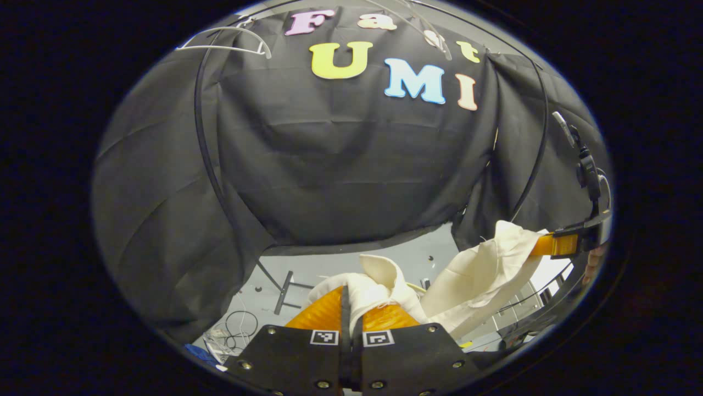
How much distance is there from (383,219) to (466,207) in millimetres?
671

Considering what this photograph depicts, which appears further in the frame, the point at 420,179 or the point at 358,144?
the point at 420,179

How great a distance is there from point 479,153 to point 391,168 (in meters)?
0.628

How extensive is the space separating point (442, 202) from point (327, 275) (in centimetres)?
95.4

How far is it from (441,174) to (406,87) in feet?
2.005

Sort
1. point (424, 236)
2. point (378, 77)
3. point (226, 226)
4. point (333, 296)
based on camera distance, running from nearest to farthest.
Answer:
point (333, 296), point (378, 77), point (226, 226), point (424, 236)

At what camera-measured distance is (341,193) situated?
0.955 meters

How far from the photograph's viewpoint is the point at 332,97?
658mm

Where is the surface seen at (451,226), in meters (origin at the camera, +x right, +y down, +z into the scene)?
(0.851, 0.250, 1.303)

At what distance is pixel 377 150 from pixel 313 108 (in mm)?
385

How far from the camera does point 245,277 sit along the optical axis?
0.884 metres

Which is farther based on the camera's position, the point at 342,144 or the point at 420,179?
the point at 420,179

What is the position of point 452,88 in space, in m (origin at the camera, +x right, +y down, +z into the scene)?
(0.536, -0.673, 0.617)

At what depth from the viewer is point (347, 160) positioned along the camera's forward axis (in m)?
0.841

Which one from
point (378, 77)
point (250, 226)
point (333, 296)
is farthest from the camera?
point (250, 226)

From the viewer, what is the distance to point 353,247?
1186mm

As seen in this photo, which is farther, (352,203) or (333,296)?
(352,203)

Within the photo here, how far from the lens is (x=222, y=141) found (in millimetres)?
665

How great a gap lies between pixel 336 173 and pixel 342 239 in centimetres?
55.3

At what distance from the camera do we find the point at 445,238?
123.1 cm

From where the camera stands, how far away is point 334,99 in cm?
66.3

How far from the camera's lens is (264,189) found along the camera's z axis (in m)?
0.868

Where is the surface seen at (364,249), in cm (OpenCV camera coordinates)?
(9.4, 38.6, 118.6)
